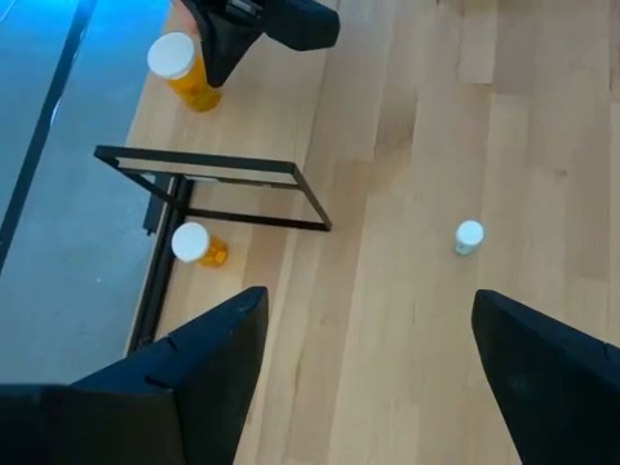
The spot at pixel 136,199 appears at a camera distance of 158 cm.
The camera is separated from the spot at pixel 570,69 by 52 cm.
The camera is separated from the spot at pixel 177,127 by 44 cm.
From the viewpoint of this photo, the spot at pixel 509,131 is 51 cm away.
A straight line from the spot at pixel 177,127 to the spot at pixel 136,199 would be 124 cm long.
